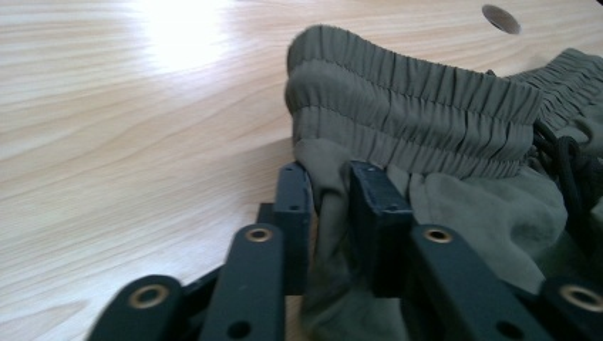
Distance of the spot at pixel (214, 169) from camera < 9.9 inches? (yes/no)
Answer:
Yes
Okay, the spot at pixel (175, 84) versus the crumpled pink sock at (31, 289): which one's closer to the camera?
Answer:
No crumpled pink sock in view
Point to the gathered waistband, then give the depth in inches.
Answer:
(414, 107), 6 inches
